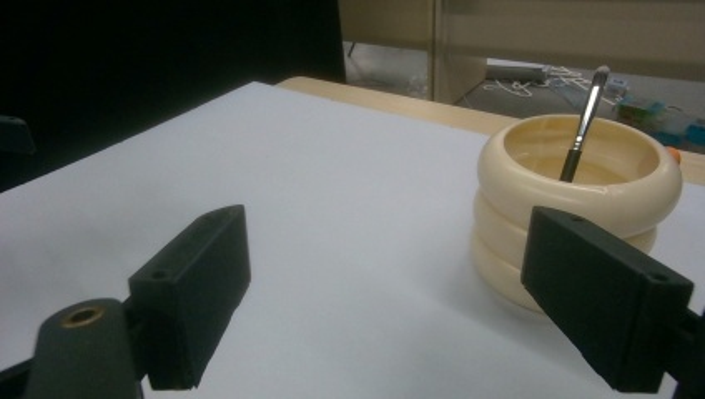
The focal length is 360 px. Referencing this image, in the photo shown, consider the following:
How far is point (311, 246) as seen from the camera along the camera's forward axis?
0.311 m

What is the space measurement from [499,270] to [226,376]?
188 millimetres

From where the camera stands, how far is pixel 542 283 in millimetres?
91

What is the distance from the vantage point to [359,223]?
12.83 inches

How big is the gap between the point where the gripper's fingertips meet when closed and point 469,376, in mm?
152

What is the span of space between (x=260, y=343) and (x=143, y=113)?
1043 millimetres

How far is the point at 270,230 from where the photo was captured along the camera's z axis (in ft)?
1.095

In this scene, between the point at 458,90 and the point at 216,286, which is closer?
the point at 216,286

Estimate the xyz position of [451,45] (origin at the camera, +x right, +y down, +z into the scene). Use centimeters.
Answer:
(48.0, -74.2, 173.8)

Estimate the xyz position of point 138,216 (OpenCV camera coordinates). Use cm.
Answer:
(-22.1, 1.8, 37.3)

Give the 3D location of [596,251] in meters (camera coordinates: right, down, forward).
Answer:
(0.051, 0.011, 0.074)

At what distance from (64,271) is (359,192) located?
279mm

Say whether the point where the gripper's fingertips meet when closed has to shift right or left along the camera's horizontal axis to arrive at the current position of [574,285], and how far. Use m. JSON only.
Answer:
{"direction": "right", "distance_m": 0.041}

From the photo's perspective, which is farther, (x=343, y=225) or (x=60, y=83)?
(x=60, y=83)

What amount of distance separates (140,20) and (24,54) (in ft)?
0.905

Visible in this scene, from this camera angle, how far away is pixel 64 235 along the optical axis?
1.189ft

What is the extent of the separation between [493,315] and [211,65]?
3.875 feet

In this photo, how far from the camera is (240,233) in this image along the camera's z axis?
9.0 centimetres

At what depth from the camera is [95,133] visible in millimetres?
987

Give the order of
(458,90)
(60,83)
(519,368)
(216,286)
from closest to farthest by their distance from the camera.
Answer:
(216,286), (519,368), (60,83), (458,90)

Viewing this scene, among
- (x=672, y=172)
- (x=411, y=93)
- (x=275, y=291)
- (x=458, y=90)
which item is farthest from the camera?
(x=411, y=93)

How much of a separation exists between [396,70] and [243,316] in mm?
2493

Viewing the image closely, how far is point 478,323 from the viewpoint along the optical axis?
23.7 centimetres

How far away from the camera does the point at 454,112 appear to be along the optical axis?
0.522 m

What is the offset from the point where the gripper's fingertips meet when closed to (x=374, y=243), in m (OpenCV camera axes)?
(0.011, 0.031, 0.193)

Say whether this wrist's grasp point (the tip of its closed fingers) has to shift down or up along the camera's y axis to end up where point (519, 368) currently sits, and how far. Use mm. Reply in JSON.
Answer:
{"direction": "down", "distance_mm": 93}
